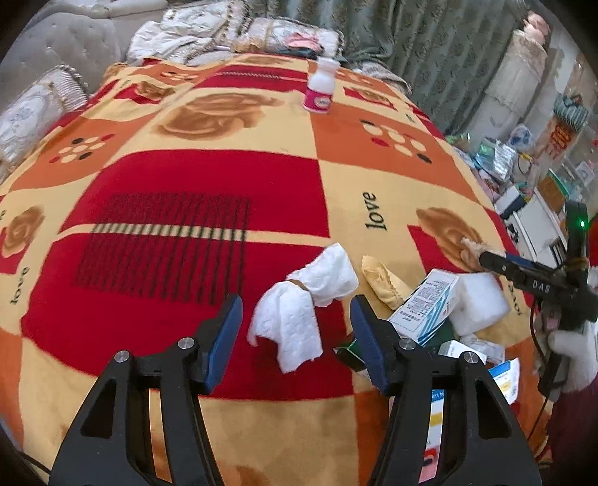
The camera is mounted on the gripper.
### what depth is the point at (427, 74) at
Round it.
Estimated at 139 centimetres.

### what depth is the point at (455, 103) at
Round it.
Estimated at 156 centimetres.

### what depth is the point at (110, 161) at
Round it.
Estimated at 23 centimetres.

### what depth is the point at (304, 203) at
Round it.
Estimated at 23 centimetres.

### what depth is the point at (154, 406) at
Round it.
Estimated at 10 centimetres.

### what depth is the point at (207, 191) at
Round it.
Estimated at 21 centimetres.

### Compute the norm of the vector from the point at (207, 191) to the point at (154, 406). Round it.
Approximately 19 centimetres.

